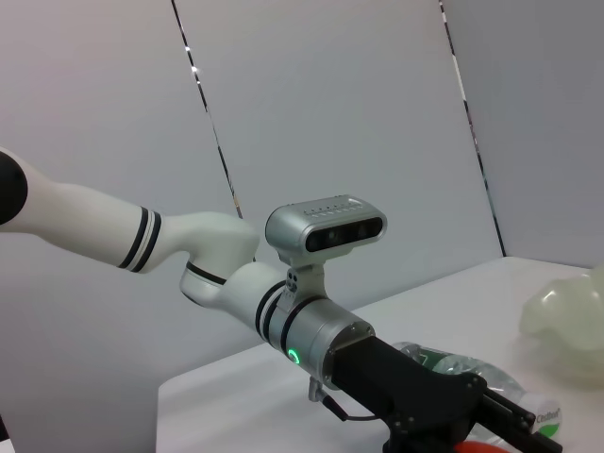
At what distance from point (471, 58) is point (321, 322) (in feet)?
1.952

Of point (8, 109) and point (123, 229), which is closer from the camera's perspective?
point (123, 229)

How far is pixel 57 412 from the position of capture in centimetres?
83.2

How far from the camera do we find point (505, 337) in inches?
25.25

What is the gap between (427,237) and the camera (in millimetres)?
935

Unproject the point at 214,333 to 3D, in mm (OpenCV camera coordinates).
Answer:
(-142, 160, 867)

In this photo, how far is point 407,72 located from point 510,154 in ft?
0.671

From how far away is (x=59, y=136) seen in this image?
31.97 inches

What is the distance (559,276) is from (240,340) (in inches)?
18.42

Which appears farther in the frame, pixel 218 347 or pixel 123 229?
pixel 218 347

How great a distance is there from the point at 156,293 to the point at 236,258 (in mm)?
310

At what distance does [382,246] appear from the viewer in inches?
36.34

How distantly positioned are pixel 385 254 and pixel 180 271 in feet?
1.064

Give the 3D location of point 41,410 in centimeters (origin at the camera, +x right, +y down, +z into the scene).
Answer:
(-38.2, 26.1, 82.8)

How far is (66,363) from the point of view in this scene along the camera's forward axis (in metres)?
0.830

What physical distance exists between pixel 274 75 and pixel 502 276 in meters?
0.459

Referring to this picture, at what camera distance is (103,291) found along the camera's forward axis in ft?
2.736

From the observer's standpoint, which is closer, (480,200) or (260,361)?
(260,361)

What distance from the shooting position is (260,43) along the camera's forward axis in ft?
2.835

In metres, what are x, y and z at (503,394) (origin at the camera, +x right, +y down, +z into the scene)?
(0.145, 0.124, 0.429)

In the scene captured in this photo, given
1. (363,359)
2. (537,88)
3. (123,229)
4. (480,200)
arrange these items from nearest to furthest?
1. (363,359)
2. (123,229)
3. (537,88)
4. (480,200)

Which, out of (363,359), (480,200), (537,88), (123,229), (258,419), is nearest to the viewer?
(363,359)

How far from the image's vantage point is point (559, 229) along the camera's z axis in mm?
815
